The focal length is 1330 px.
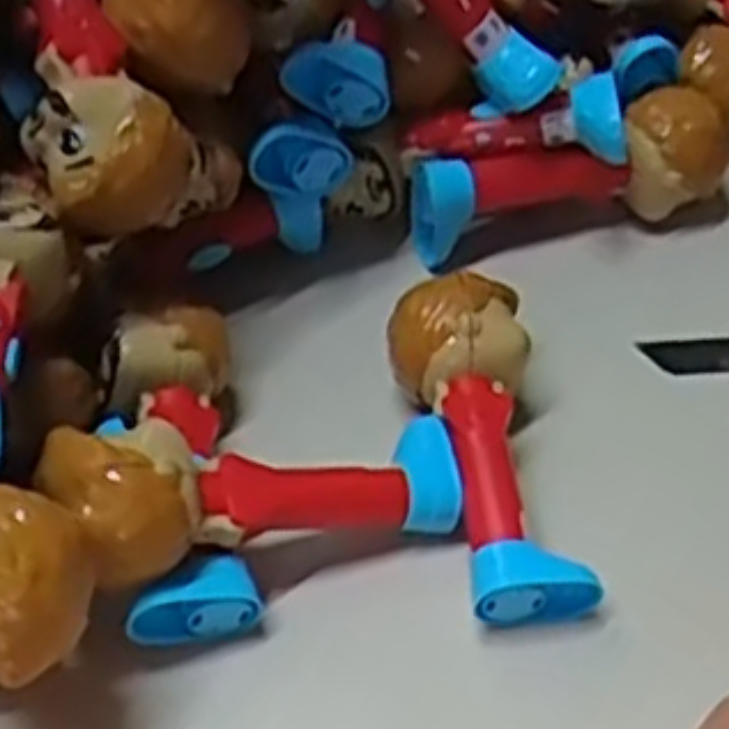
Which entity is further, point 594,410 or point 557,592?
point 594,410

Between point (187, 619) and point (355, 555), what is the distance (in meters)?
0.06

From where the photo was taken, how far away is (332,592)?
0.41 m

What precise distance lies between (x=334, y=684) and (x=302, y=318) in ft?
0.51

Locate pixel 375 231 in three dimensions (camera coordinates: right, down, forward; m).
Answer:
(0.005, -0.049, 0.514)

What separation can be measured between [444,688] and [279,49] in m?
0.23

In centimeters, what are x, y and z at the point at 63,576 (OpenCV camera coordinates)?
(-7.3, 5.2, 32.5)

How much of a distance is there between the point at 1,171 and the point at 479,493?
17.4cm

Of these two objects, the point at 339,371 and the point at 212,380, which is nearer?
the point at 212,380

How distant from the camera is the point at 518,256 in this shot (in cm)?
51.2

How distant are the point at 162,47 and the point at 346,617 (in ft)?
0.60

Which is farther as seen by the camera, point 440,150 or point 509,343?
point 440,150

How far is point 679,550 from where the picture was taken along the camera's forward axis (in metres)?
0.48

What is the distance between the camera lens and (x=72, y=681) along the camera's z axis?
0.38m

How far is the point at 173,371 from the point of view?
429mm

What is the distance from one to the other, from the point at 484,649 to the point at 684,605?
4.61 inches

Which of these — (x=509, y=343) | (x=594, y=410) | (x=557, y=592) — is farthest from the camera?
(x=594, y=410)

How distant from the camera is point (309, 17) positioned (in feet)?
1.55

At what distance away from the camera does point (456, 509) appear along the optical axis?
1.343 feet

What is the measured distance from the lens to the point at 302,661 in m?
0.40

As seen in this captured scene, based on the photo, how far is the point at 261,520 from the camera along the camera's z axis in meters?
0.39

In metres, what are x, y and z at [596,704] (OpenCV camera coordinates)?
(0.070, 0.103, 0.391)

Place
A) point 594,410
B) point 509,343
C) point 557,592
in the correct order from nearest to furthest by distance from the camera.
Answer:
point 557,592
point 509,343
point 594,410
